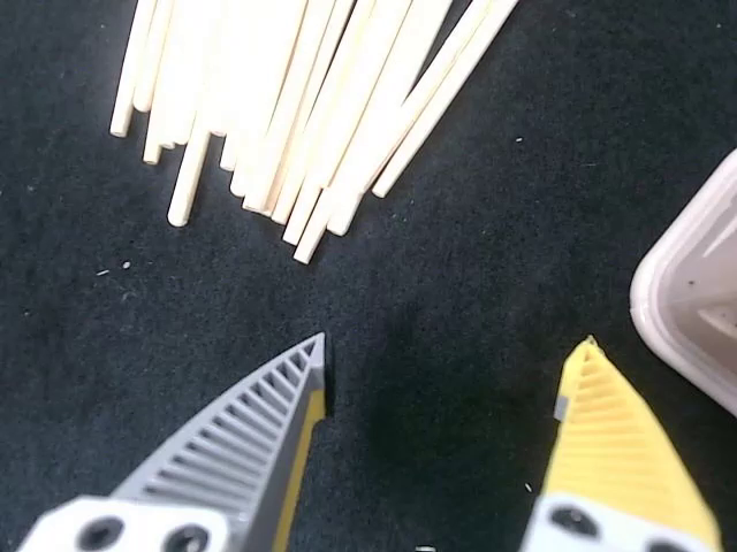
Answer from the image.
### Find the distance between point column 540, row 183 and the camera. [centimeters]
Roughly 17.2 centimeters.

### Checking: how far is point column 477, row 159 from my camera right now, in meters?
It's 0.177 meters away.

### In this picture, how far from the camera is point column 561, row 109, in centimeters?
Close to 17.5 centimeters.

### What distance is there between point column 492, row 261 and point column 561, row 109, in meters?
Just about 0.056 meters.

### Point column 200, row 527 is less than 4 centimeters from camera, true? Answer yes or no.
no

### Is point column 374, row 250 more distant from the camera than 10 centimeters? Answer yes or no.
yes

